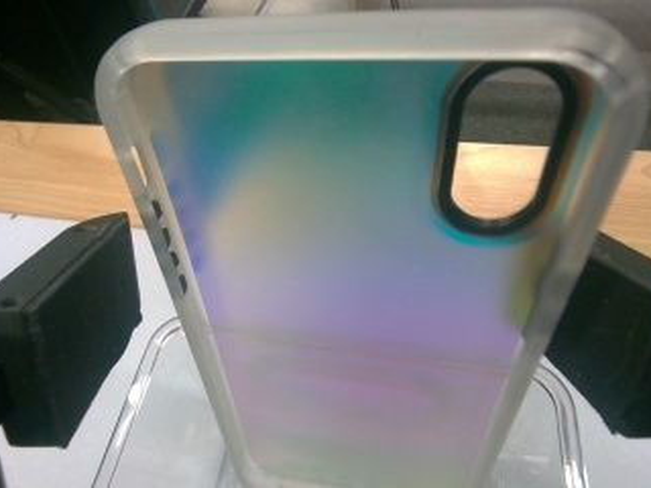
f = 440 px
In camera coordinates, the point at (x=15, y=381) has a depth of 6 cm.
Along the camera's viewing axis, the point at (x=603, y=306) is 8 cm out.
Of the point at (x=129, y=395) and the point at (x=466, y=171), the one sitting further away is the point at (x=466, y=171).
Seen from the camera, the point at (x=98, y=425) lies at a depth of 17 cm.
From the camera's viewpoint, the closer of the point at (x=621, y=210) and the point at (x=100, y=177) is the point at (x=621, y=210).
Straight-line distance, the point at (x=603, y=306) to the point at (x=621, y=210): 20 cm.
